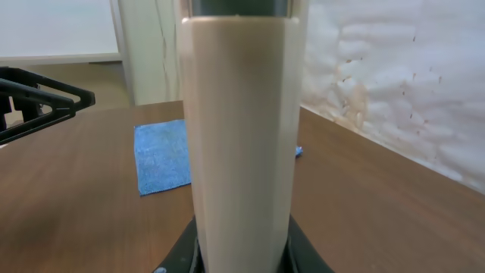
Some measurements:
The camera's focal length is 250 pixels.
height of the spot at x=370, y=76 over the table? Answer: 13.2cm
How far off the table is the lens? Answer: 24.6cm
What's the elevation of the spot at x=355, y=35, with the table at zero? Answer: 21.4cm
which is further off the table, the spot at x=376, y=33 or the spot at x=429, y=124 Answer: The spot at x=376, y=33
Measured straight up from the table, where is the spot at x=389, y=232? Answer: 0.0cm
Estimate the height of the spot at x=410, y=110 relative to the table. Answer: 8.7cm
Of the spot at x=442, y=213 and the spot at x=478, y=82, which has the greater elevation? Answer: The spot at x=478, y=82
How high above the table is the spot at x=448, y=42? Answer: 21.1cm
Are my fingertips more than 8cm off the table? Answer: Yes
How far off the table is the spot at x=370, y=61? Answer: 16.3cm
